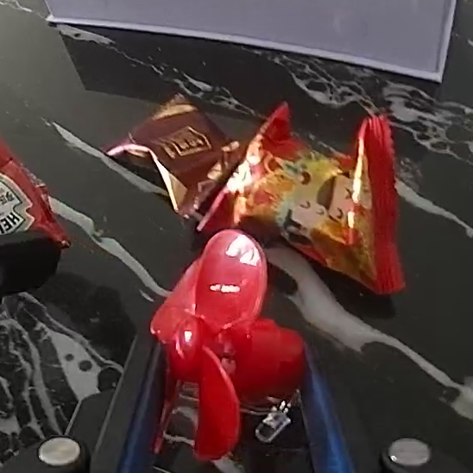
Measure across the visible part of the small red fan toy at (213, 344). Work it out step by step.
True size ≈ 2.9 cm
Edges: (164, 348), (301, 339)
Size in the image = sqrt((301 - 164)^2 + (348 - 339)^2) = 137 px
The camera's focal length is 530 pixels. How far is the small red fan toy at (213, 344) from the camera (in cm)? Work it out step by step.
Distance from the camera = focal length * true size / size in the image = 530 * 2.9 / 137 = 11.2 cm
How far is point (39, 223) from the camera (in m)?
0.148
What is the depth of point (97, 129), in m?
0.233
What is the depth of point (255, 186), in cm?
16.4
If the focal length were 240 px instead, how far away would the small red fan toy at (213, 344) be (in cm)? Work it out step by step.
Distance from the camera = focal length * true size / size in the image = 240 * 2.9 / 137 = 5.1 cm
